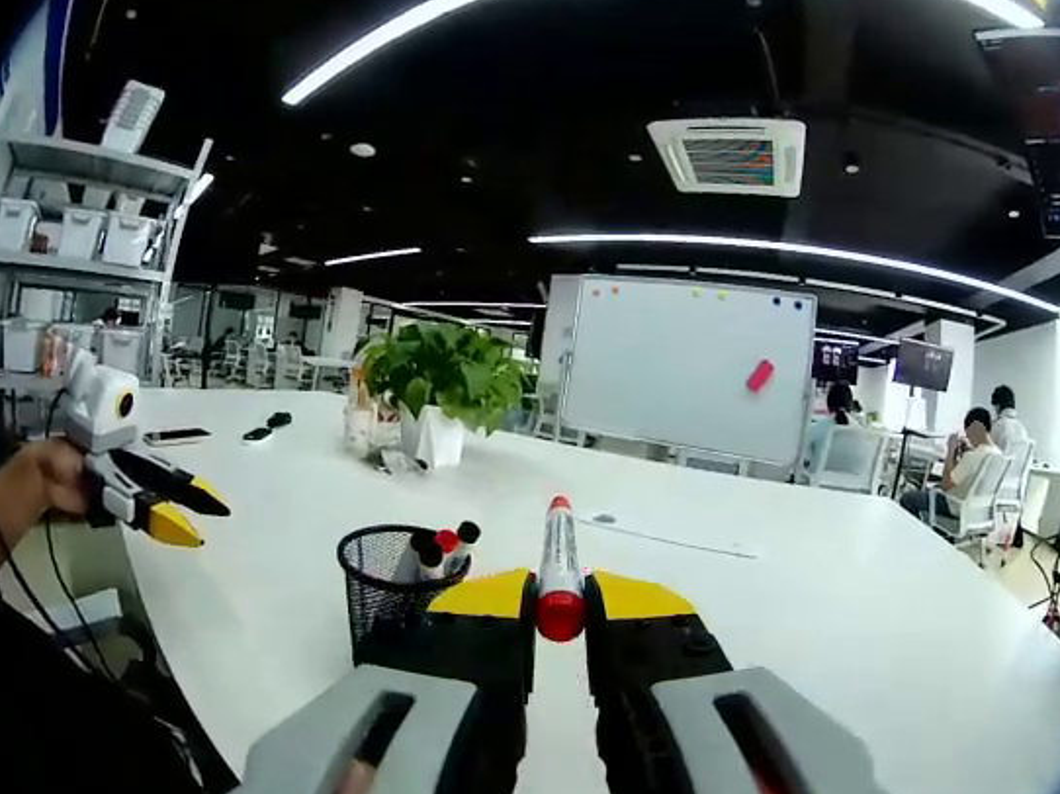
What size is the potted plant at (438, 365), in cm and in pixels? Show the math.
True size ≈ 24.5 cm
Edges: (414, 325), (476, 429)
Size in the image = √((476 − 414)² + (429 − 325)²) = 121 px
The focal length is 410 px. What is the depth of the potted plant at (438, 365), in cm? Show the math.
Distance = focal length × true size ÷ size in the image = 410 × 24.5 ÷ 121 = 83.0 cm
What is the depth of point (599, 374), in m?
1.530
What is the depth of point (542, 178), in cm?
327.4
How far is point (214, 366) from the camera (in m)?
4.726
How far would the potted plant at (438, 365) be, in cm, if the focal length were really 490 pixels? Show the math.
Distance = focal length × true size ÷ size in the image = 490 × 24.5 ÷ 121 = 99.2 cm
